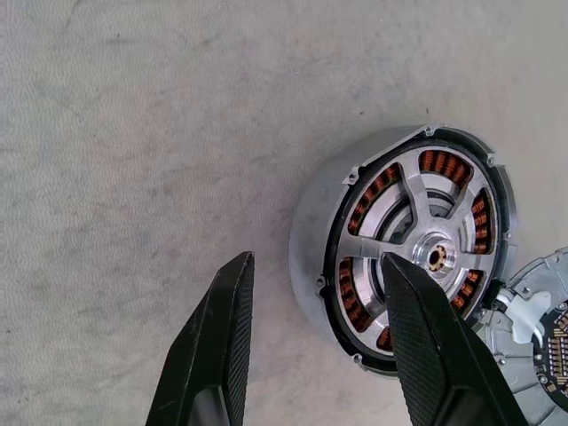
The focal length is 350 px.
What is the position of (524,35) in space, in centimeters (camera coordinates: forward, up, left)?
(18.0, 9.3, -12.8)

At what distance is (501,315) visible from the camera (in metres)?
0.138

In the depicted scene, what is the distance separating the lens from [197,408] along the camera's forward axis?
0.056m

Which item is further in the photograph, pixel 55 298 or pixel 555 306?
pixel 555 306

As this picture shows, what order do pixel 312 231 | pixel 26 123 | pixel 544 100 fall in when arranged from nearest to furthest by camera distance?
pixel 26 123
pixel 312 231
pixel 544 100

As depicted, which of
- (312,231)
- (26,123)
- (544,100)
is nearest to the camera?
(26,123)

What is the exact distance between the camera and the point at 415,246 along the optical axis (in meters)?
0.114

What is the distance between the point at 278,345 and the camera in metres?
0.140

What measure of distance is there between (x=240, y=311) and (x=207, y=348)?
0.042 ft

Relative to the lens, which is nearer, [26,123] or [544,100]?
[26,123]

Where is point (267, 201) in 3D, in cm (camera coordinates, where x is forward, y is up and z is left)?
(13.2, 0.4, 0.4)

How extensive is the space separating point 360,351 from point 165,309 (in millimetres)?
71

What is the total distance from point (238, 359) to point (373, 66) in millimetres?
127

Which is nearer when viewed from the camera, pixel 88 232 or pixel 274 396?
pixel 88 232

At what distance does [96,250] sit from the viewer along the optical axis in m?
0.109

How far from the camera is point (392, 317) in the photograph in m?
0.090

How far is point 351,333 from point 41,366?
100 millimetres

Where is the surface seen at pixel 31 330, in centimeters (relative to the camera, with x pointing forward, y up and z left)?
(10.4, -3.5, 7.4)

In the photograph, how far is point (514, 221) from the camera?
143mm

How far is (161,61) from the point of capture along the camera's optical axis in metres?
0.111

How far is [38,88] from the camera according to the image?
3.84 inches

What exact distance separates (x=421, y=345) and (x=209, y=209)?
80 millimetres

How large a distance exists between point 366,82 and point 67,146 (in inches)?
4.45
